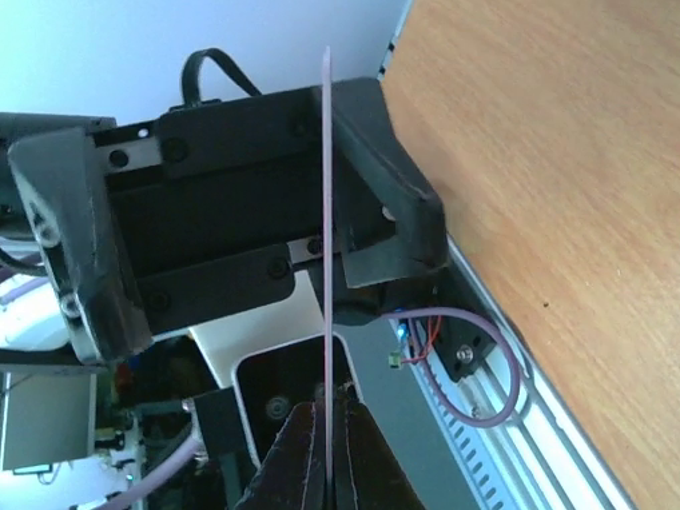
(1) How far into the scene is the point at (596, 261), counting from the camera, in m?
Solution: Around 0.351m.
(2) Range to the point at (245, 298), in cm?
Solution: The point at (245, 298) sits about 17.4cm away.
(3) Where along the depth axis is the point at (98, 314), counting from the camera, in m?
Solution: About 0.094m from the camera.
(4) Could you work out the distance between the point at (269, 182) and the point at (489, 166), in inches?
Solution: About 12.2in, straight-line.
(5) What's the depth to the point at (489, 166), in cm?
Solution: That's 44.3cm.
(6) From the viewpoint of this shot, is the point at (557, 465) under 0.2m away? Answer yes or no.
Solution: No.
